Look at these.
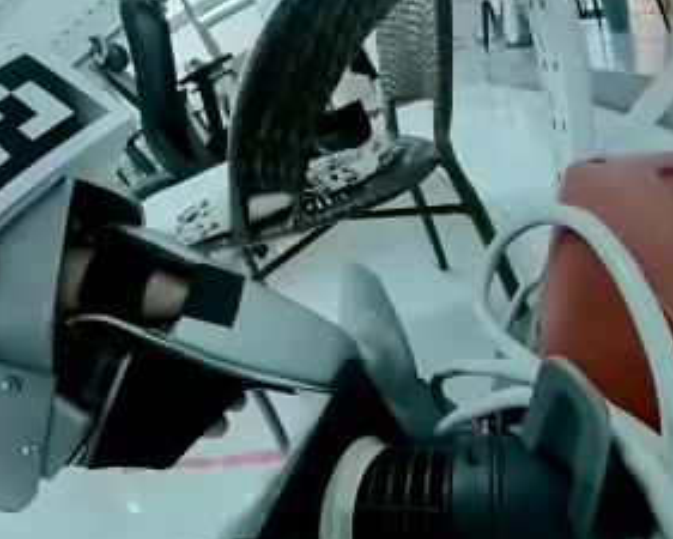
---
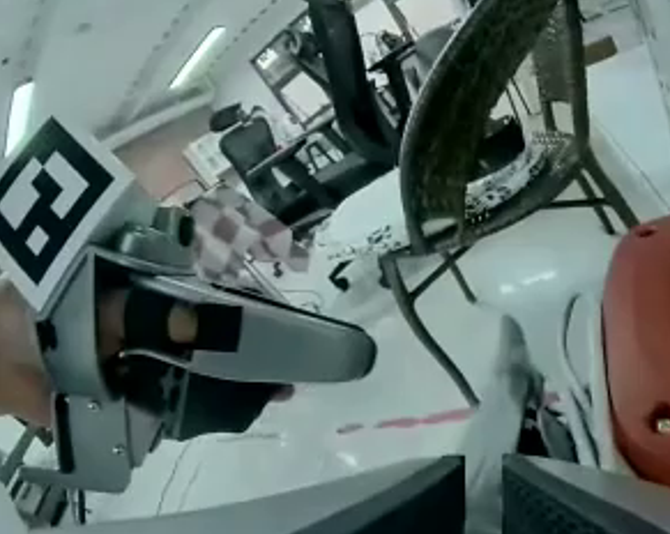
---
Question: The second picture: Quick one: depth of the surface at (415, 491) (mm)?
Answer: 78mm.

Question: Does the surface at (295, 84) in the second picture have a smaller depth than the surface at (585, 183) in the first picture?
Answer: Nope.

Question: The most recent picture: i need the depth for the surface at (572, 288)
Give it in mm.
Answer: 659mm.

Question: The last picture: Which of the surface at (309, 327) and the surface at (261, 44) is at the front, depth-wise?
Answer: The surface at (309, 327).

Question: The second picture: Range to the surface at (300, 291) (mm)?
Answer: 1684mm.

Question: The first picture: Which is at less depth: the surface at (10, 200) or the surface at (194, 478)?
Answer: The surface at (10, 200).

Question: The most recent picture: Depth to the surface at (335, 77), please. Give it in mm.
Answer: 1111mm.

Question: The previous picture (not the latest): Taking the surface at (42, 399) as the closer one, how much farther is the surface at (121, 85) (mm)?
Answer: 1200mm.

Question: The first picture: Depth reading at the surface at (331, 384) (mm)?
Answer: 132mm.

